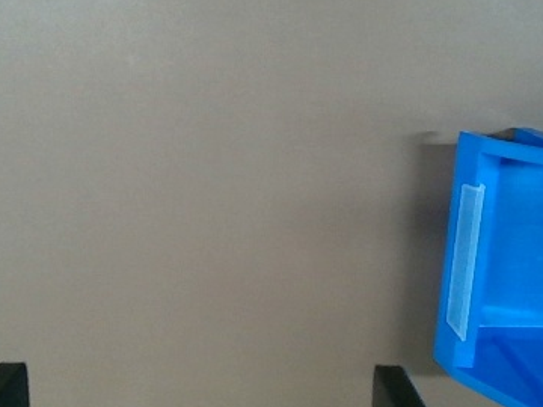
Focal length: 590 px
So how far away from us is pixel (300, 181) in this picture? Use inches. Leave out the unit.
24.1
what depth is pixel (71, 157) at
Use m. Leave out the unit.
0.599
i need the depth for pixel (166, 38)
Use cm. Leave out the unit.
56.9
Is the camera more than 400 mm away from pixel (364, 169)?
yes
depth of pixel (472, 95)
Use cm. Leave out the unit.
59.2
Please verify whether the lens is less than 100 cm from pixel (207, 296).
yes
